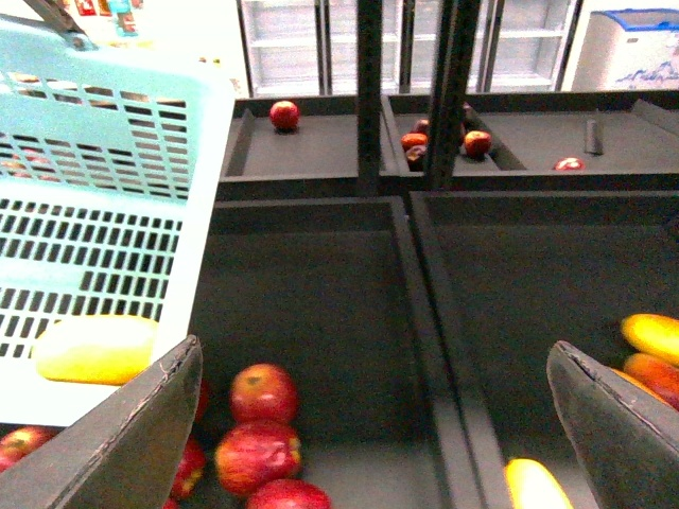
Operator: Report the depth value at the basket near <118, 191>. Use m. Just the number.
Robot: 0.465
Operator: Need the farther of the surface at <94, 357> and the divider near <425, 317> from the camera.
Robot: divider near <425, 317>
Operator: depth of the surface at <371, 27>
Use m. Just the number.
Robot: 0.709
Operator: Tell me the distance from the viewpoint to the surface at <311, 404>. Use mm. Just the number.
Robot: 542
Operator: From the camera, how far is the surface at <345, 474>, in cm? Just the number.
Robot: 47.0
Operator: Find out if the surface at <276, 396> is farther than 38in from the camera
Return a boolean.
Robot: false
